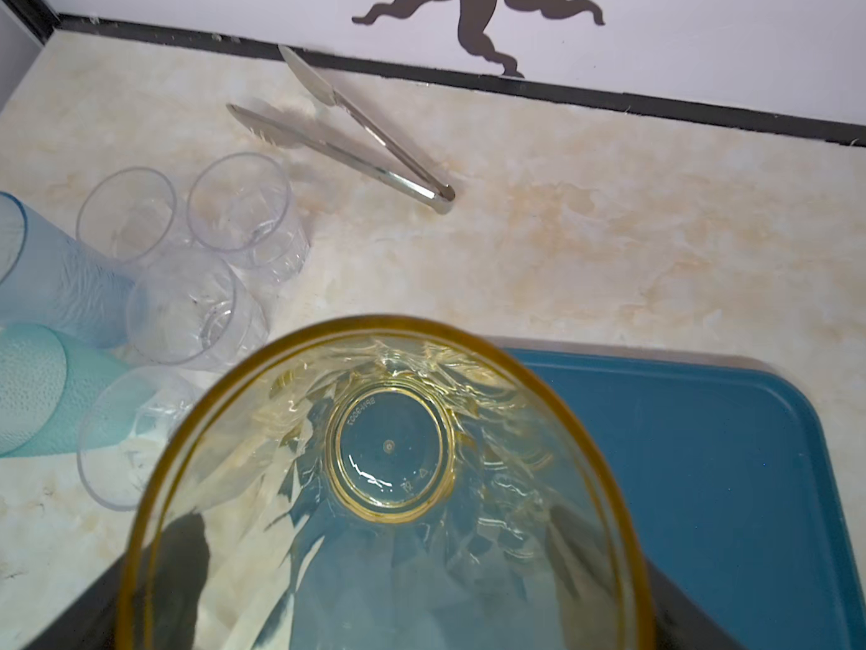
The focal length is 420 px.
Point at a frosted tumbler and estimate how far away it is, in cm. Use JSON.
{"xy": [36, 284], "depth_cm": 28.4}
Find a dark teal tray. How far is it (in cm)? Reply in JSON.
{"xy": [707, 437], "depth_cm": 30.5}
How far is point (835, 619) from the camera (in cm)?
26.3
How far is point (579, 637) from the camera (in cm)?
7.9
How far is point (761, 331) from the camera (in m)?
0.329
